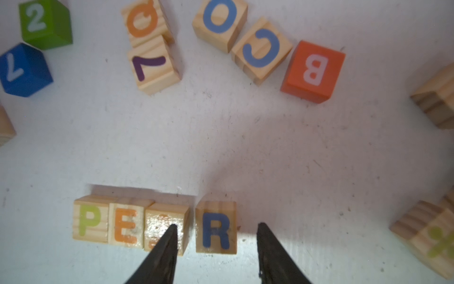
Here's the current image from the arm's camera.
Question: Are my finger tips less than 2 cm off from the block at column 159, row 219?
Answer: no

